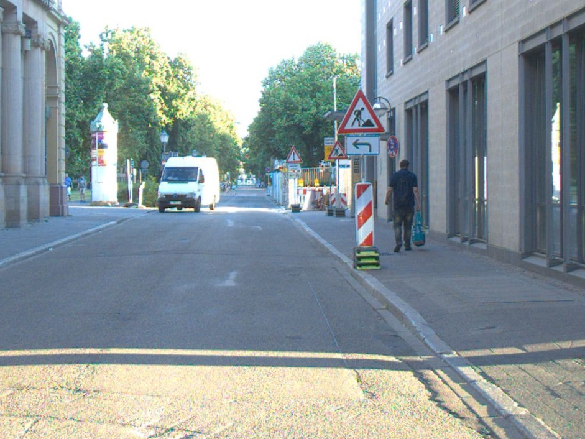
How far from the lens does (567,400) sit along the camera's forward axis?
7217mm

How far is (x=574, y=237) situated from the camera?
13836mm

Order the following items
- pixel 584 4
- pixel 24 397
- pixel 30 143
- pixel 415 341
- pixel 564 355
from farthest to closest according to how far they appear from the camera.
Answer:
pixel 30 143
pixel 584 4
pixel 415 341
pixel 564 355
pixel 24 397

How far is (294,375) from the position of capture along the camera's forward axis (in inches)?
319

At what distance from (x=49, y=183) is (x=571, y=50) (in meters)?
26.4

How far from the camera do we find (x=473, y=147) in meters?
19.7

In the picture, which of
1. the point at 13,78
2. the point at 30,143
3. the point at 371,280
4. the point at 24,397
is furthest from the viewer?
the point at 30,143

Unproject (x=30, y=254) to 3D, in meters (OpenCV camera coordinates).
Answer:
(-5.47, 0.69, 20.85)

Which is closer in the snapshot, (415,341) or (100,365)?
(100,365)

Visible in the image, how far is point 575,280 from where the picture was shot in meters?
13.6

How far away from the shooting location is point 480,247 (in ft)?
62.3

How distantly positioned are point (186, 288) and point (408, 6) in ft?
51.9

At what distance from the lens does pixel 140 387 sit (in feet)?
24.7

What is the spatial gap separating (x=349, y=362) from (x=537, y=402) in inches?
84.0

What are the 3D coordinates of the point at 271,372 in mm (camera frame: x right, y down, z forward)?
(-175, 1182, 8242)

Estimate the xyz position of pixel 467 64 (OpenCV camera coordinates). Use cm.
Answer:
(346, -293, 1989)

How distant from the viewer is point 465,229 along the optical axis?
20492 mm

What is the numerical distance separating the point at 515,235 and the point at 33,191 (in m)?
20.2

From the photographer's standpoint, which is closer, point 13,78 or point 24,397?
point 24,397

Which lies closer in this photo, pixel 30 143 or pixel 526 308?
pixel 526 308

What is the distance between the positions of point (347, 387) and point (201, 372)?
3.96ft

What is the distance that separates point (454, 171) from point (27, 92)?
16554 millimetres

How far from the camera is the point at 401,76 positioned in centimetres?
2855
